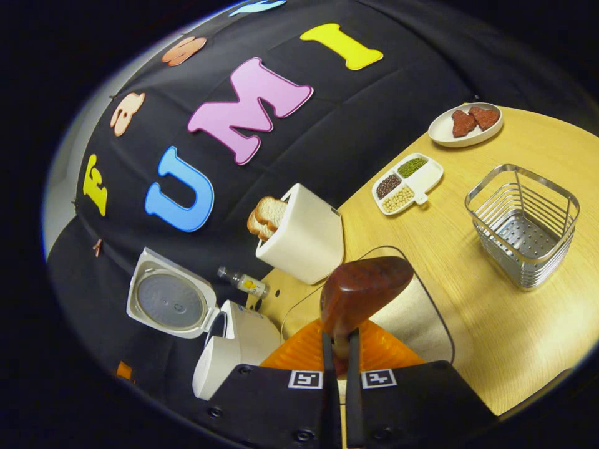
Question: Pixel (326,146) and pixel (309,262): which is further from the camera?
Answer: pixel (326,146)

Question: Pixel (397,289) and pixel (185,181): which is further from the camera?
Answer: pixel (185,181)

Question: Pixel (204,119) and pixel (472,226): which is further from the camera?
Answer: pixel (204,119)

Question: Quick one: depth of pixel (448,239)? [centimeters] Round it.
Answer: 23cm

